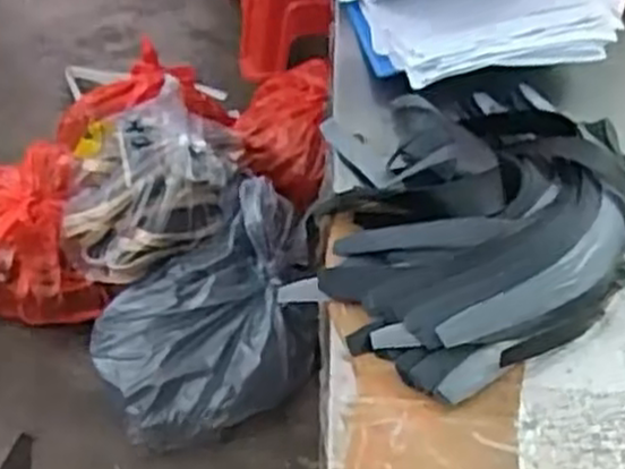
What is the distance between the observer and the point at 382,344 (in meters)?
0.433

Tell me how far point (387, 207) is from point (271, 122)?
0.975 m

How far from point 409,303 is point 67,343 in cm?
95.9

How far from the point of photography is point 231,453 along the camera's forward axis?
3.934 ft

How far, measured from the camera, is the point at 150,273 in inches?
48.38

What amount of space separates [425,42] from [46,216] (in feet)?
2.684

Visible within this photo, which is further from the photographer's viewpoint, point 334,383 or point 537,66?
point 537,66

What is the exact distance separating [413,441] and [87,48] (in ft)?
5.408

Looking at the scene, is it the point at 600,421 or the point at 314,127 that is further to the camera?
the point at 314,127

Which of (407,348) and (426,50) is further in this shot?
(426,50)

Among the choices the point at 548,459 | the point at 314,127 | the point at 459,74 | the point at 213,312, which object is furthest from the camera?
the point at 314,127

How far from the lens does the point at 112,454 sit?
117.0 cm

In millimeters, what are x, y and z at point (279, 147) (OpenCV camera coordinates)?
(-58, -141, 1449)

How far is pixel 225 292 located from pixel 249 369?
0.114m

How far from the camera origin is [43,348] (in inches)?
51.28

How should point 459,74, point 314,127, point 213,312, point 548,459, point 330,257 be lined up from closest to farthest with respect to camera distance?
point 548,459
point 330,257
point 459,74
point 213,312
point 314,127

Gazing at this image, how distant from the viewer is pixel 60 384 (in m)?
1.277

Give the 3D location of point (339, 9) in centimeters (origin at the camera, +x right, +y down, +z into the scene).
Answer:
(1.8, -16.5, 65.7)

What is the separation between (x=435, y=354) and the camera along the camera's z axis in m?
0.425

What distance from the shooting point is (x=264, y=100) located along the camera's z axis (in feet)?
4.951

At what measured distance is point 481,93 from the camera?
59.3cm

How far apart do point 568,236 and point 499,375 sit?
0.087 metres

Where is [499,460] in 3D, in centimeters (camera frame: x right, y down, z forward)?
(8.6, 10.5, 39.6)
